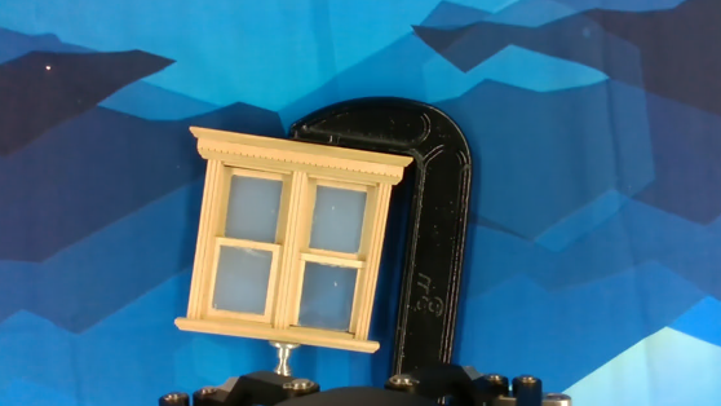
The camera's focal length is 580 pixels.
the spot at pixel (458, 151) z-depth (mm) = 433
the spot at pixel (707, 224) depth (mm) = 449
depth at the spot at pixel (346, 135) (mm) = 426
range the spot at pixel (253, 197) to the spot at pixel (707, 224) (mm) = 347
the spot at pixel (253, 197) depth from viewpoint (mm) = 438
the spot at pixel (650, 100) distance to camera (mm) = 449
